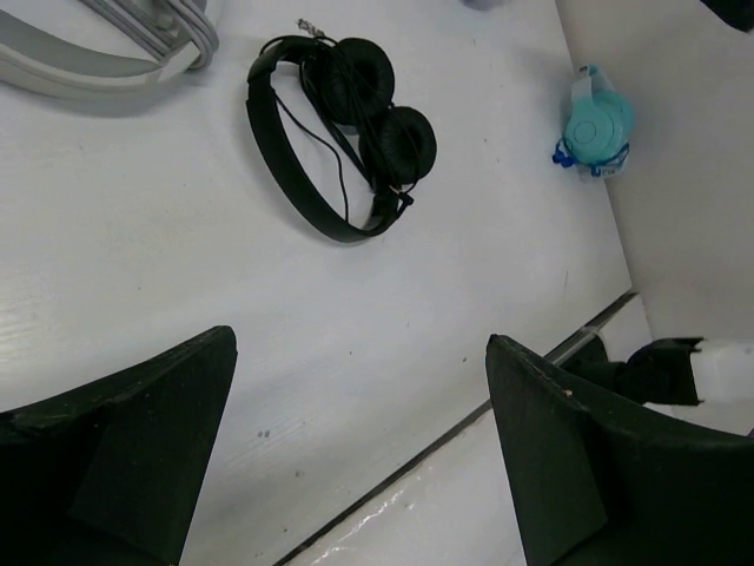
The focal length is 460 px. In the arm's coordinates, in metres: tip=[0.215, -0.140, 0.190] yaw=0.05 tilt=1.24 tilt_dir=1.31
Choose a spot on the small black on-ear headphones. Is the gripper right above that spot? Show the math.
Small black on-ear headphones: pixel (346, 76)
Where the gripper would land: (171, 365)
Offset right in the picture: about 0.094 m
Offset up in the picture: about 0.228 m
Picture right, in the arm's axes = (cos(yaw), sin(yaw)) = (cos(0.05), sin(0.05)) = (0.999, 0.050)
Picture up, in the arm's axes = (-sin(yaw), cos(yaw)) = (-0.050, 0.999)
Move = offset right * picture right + offset up * picture up = 0.094 * (0.999, 0.050) + 0.228 * (-0.050, 0.999) = (0.083, 0.232) m
New position = tip + move = (0.215, -0.140) + (0.083, 0.232) = (0.298, 0.092) m
Length of the move = sqrt(0.083^2 + 0.232^2) = 0.246 m
Lined up (within 0.02 m)? 0.246 >= 0.02, so no
